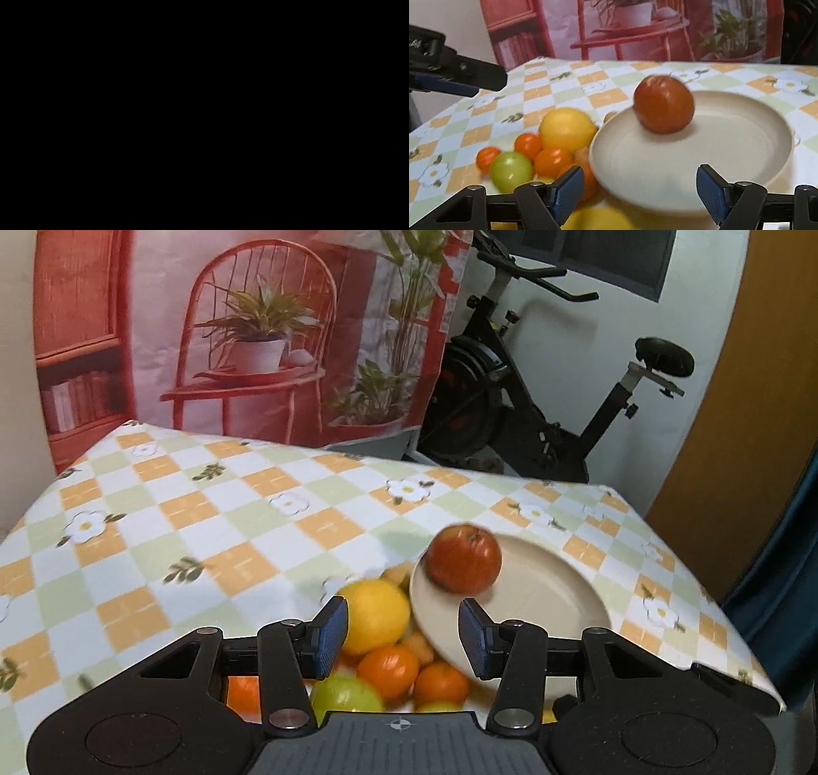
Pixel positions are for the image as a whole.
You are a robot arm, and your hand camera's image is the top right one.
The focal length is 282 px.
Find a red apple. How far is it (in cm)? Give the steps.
Position in the image: (664, 104)
Edges: (633, 104), (694, 105)
Size in the image = sqrt((694 - 633)^2 + (105 - 104)^2) = 61 px
Physical size ≈ 6.6 cm
Distance from the camera = focal length * physical size / size in the image = 282 * 6.6 / 61 = 30.5 cm
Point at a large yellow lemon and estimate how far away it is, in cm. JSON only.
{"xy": [567, 129], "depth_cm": 28.0}
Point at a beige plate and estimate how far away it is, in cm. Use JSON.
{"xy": [747, 142], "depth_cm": 26.7}
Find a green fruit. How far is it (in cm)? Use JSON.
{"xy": [512, 171], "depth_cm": 23.5}
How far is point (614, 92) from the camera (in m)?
0.447
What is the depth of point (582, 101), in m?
0.431
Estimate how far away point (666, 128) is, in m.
0.294
